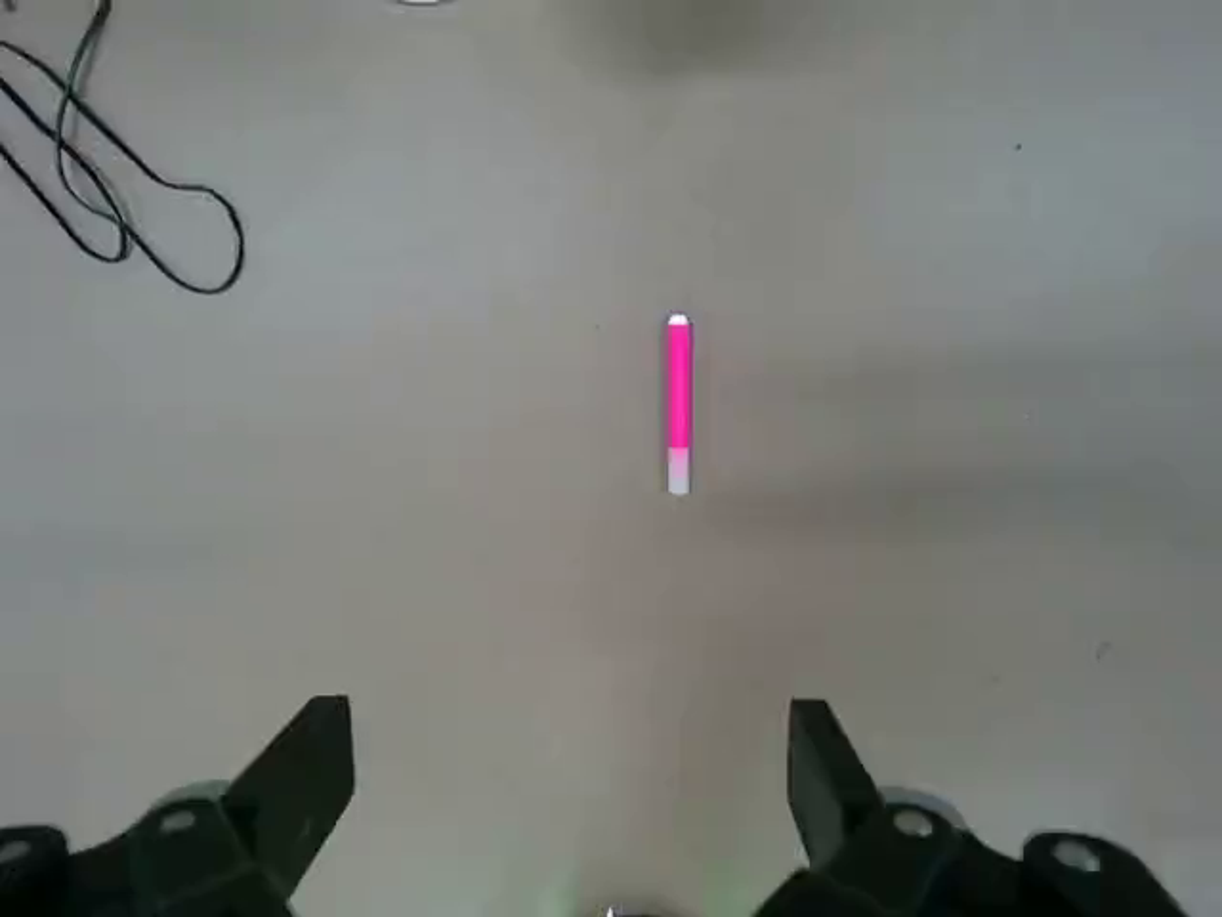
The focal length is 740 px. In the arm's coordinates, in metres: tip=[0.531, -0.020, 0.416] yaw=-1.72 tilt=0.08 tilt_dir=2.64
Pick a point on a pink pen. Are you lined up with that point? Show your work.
Pink pen: at (678, 405)
Going straight down, the gripper lands at: (626, 426)
Offset right in the picture: about 0.039 m
Offset up in the picture: about 0.017 m
Picture right, in the arm's axes = (cos(yaw), sin(yaw)) = (cos(-1.72), sin(-1.72)) = (-0.149, -0.989)
Picture up, in the arm's axes = (-sin(yaw), cos(yaw)) = (0.989, -0.149)
Move = offset right * picture right + offset up * picture up = 0.039 * (-0.149, -0.989) + 0.017 * (0.989, -0.149) = (0.011, -0.041) m
Target = tip + move = (0.531, -0.020) + (0.011, -0.041) = (0.542, -0.061) m
Length of the move = sqrt(0.011^2 + (-0.041)^2) = 0.042 m
Lined up (within 0.02 m)? 0.042 >= 0.02, so no
